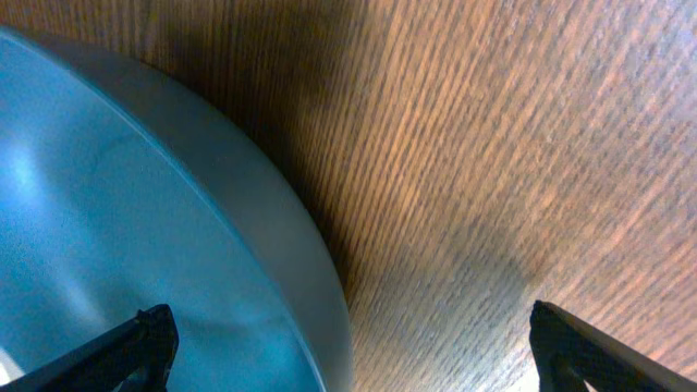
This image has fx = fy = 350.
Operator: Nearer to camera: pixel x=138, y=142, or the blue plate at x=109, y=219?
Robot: Going with pixel x=138, y=142.
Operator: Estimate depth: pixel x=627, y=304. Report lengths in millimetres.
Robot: Around 94 mm.
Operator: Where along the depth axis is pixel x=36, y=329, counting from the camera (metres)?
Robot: 0.180 m.
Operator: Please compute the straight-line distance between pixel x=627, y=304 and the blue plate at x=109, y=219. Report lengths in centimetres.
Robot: Approximately 20.2 cm.
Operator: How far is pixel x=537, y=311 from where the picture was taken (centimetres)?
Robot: Looks like 8.9 cm.
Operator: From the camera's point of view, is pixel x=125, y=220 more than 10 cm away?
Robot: yes
